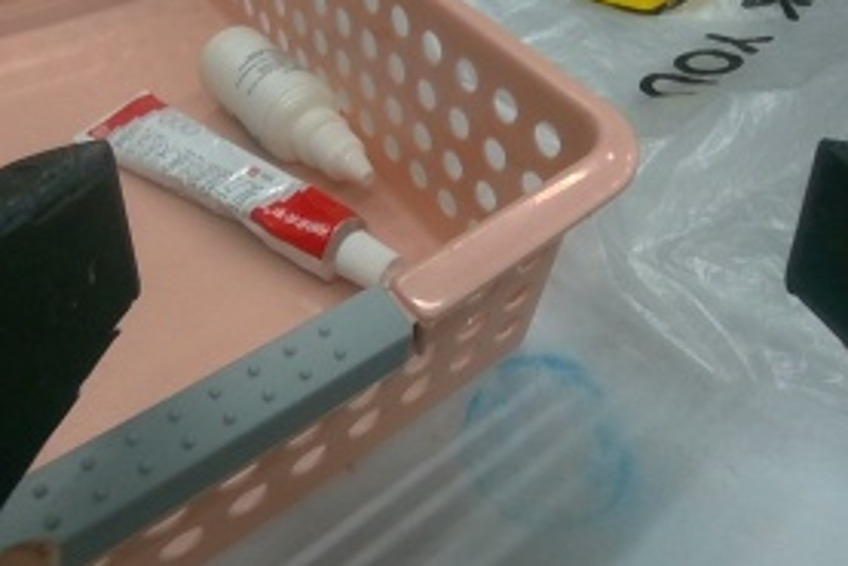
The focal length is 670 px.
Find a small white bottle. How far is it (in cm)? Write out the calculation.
Pixel: (273, 93)
Endpoints: (260, 140), (320, 80)
Span in pixels = √((320 − 260)² + (140 − 80)²) = 85 px
Real span ≈ 2.9 cm
Depth = focal length × real span / span in pixels = 670 × 2.9 / 85 = 22.9 cm
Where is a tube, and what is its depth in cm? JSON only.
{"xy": [169, 151], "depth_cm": 22.6}
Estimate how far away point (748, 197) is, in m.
0.242
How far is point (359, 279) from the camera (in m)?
0.194
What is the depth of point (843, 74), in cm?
29.7
